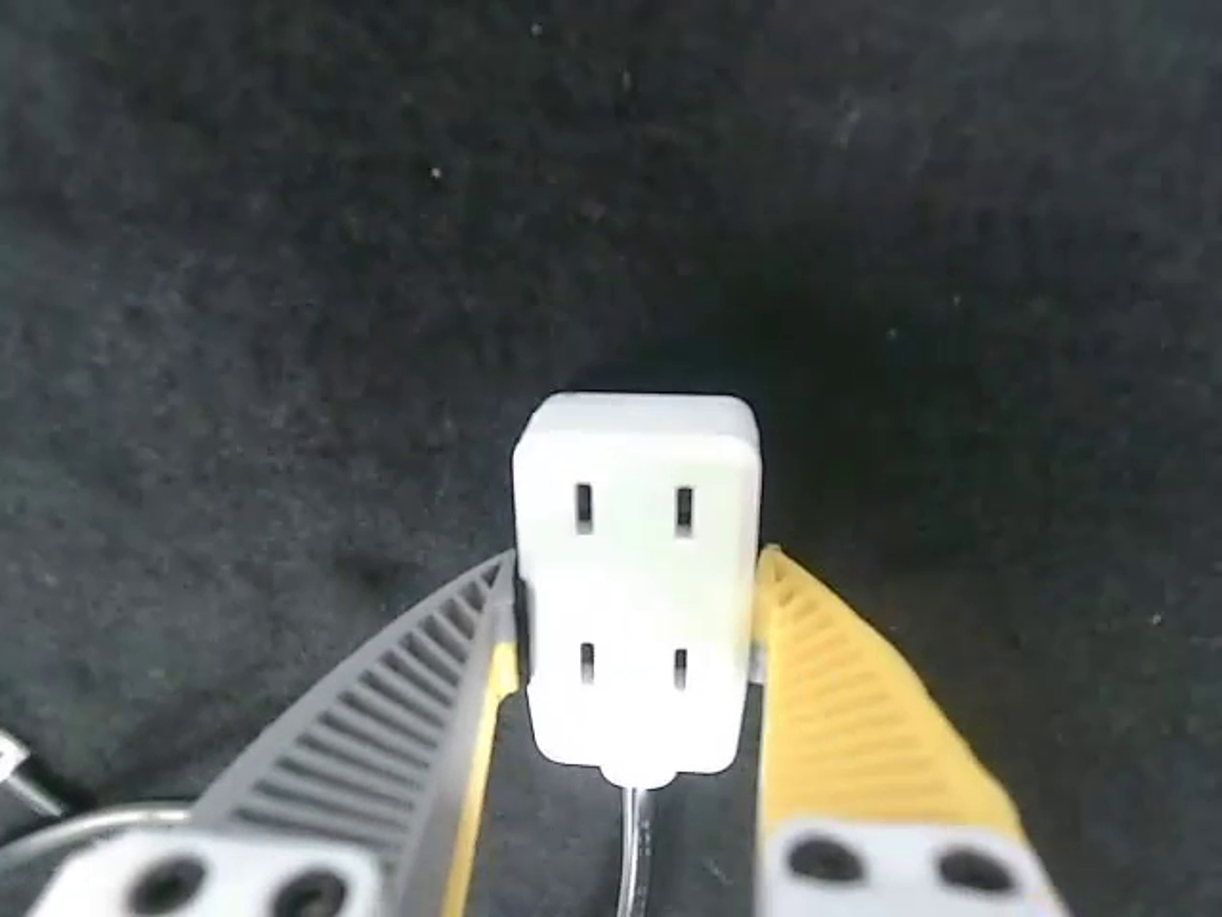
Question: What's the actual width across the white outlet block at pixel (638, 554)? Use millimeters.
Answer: 29 mm

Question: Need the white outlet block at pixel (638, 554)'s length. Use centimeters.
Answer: 5.5 cm

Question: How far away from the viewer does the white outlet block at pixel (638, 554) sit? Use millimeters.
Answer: 108 mm

